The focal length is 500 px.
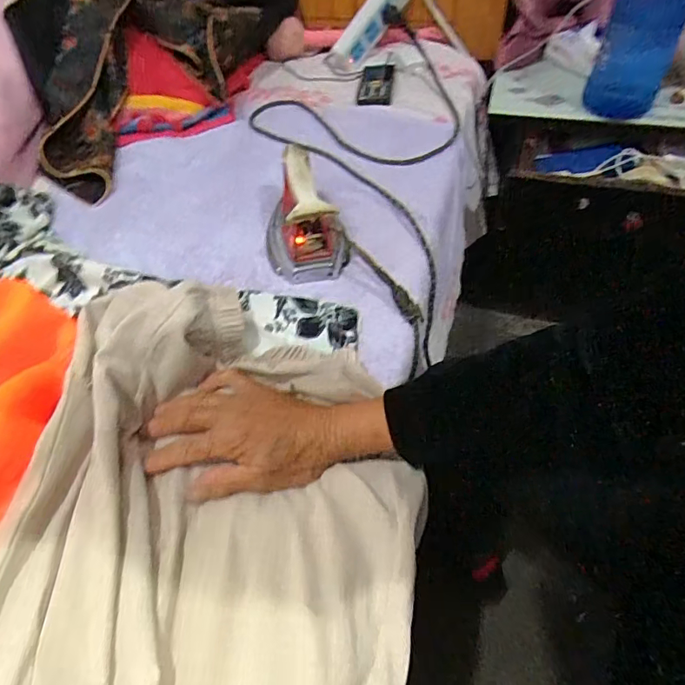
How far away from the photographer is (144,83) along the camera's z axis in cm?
76.4

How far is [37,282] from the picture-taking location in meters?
0.558

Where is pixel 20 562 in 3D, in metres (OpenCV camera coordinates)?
(-0.222, 0.151, 0.340)

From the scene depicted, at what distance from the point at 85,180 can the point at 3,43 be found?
24.7 cm

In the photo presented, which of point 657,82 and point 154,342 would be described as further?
point 657,82

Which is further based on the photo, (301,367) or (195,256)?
(195,256)

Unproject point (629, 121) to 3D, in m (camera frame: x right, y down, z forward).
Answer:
(0.453, -0.350, 0.787)

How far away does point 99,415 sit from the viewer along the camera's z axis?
37.2 cm

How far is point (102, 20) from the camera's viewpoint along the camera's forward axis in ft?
2.463

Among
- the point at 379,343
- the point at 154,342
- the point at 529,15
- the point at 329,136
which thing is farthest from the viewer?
the point at 529,15

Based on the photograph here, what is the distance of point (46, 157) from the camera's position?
699mm

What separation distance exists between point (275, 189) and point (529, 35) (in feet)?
1.876

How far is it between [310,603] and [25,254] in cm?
50.8

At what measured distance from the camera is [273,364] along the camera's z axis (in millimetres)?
439

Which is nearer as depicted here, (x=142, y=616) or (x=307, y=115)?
(x=142, y=616)

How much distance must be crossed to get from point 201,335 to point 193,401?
58 millimetres

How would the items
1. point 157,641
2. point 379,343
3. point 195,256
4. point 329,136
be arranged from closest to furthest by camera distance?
point 157,641
point 379,343
point 195,256
point 329,136

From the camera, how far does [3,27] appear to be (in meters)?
0.694

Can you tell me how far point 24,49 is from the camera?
2.375 ft

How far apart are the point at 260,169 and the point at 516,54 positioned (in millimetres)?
537

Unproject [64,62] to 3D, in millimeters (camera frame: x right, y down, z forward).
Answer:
(-444, -447, 761)

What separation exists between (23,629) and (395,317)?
39.8cm

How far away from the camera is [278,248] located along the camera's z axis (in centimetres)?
56.3
